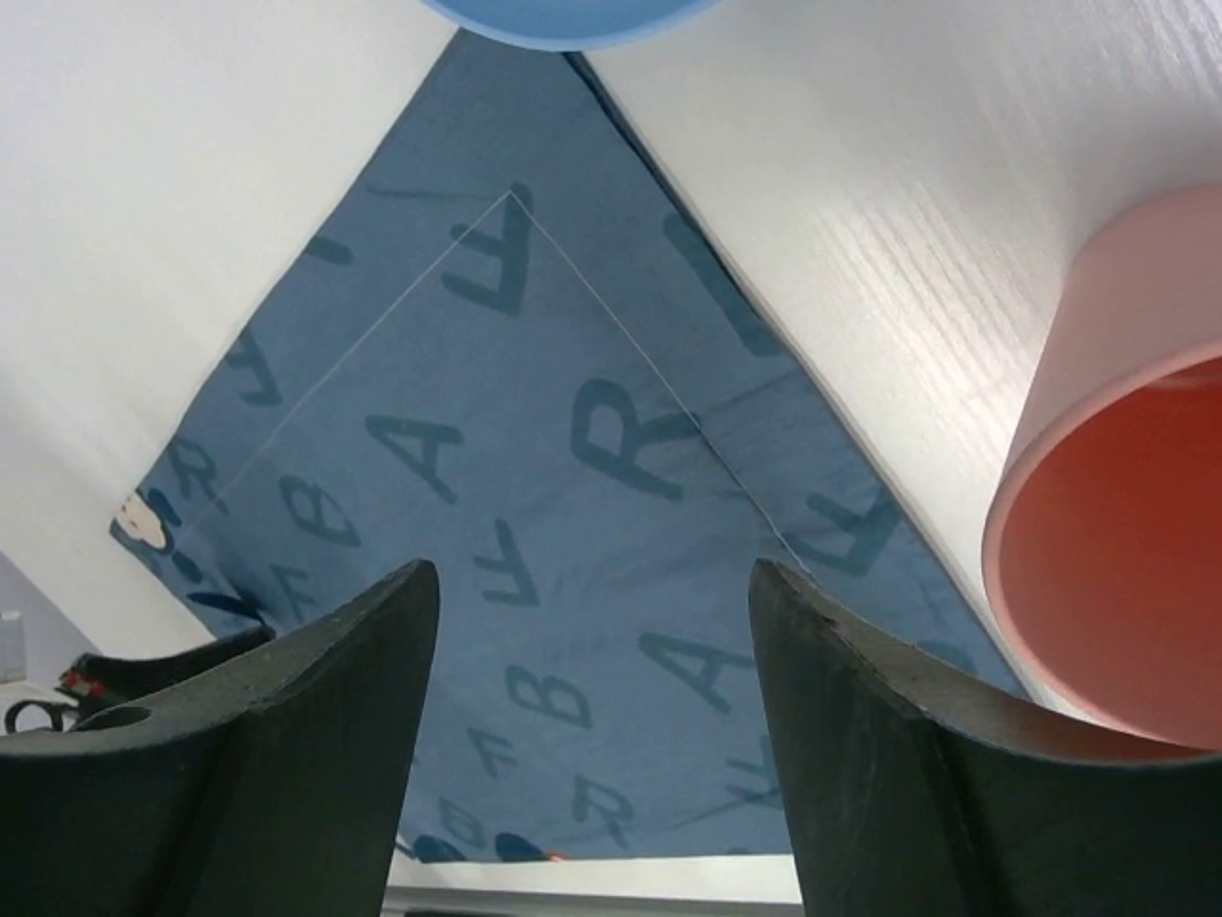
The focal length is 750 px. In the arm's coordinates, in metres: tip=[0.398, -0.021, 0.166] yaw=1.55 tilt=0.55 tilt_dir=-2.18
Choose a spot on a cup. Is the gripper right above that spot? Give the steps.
Cup: at (1127, 554)
Where the gripper would land: (791, 317)
Gap right in the picture ≈ 0.099 m
Gap up in the picture ≈ -0.005 m
Picture right, in the arm's axes = (cos(yaw), sin(yaw)) = (cos(1.55), sin(1.55)) = (0.021, 1.000)
Picture up, in the arm's axes = (-sin(yaw), cos(yaw)) = (-1.000, 0.021)
Move = gap right · picture right + gap up · picture up = 0.099 · (0.021, 1.000) + (-0.005) · (-1.000, 0.021) = (0.007, 0.099) m
Target = tip + move = (0.398, -0.021) + (0.007, 0.099) = (0.405, 0.078) m
Distance to move = √(0.007² + 0.099²) = 0.099 m
Lined up (within 0.02 m)? 0.099 ≥ 0.02, so no
